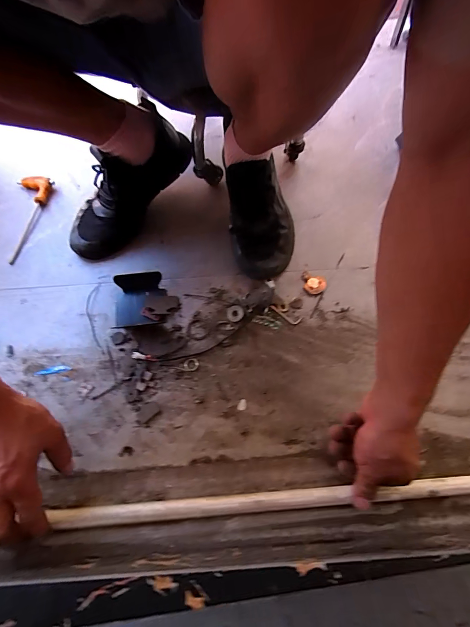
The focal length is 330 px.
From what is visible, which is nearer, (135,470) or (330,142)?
(135,470)

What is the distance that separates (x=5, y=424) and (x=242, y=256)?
1.274 ft

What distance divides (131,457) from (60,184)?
0.543m

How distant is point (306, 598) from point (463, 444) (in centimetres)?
29.5

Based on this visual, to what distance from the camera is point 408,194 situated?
27.4cm

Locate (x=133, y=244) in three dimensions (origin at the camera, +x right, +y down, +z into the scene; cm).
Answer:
(-17.9, -12.1, 58.7)

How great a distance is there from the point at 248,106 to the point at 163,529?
19.14 inches

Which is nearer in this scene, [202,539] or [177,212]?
[202,539]

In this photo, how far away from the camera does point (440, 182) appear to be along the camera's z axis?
24.6 centimetres

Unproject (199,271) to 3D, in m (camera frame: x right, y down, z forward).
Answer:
(-0.062, -0.073, 0.581)

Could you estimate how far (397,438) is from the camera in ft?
1.116

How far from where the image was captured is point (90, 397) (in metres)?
0.484

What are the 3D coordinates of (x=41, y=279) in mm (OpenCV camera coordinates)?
(-334, -59, 576)

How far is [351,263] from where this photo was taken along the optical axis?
0.579 meters

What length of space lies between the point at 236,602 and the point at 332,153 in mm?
746

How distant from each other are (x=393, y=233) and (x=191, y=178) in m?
0.477

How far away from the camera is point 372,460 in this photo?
14.18 inches

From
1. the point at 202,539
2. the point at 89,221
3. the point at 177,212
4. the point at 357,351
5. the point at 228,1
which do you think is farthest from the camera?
the point at 177,212

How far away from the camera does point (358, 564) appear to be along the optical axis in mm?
334

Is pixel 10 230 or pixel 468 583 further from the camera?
pixel 10 230

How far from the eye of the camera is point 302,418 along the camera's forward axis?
46.9cm

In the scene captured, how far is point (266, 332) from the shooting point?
52.7 cm

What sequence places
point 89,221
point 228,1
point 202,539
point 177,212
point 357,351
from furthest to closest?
1. point 177,212
2. point 89,221
3. point 357,351
4. point 202,539
5. point 228,1
